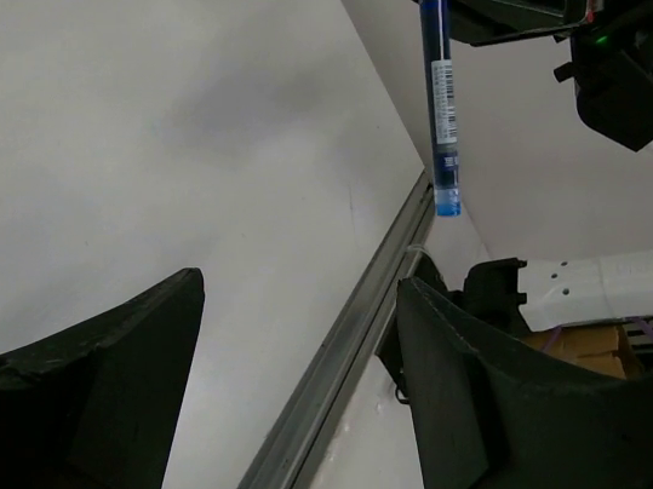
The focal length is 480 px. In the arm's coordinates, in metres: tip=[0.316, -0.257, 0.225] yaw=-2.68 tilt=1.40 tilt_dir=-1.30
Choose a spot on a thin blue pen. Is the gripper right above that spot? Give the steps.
Thin blue pen: at (433, 1)
Where the gripper would land: (35, 355)
Offset right in the picture ~ 0.013 m
Offset up in the picture ~ 0.098 m
Picture right, in the arm's axes = (cos(yaw), sin(yaw)) = (cos(-2.68), sin(-2.68)) = (-0.895, -0.445)
Picture up, in the arm's axes = (-sin(yaw), cos(yaw)) = (0.445, -0.895)
Move = offset right * picture right + offset up * picture up = 0.013 * (-0.895, -0.445) + 0.098 * (0.445, -0.895) = (0.032, -0.093) m
Goal = tip + move = (0.316, -0.257) + (0.032, -0.093) = (0.348, -0.350) m
Distance to move = sqrt(0.032**2 + (-0.093)**2) = 0.098 m
Lined up (within 0.02 m)? 0.098 >= 0.02, so no
